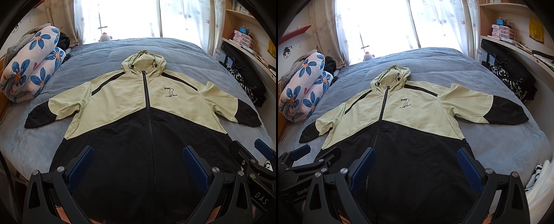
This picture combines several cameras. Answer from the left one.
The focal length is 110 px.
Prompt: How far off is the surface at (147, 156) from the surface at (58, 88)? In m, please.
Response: 0.62 m.

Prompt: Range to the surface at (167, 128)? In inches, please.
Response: 12 in.

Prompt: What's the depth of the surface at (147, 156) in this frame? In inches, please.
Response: 10 in.

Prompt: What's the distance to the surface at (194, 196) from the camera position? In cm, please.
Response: 17 cm.

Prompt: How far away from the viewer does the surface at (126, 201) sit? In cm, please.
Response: 18 cm.

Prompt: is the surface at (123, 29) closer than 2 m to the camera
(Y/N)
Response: Y.

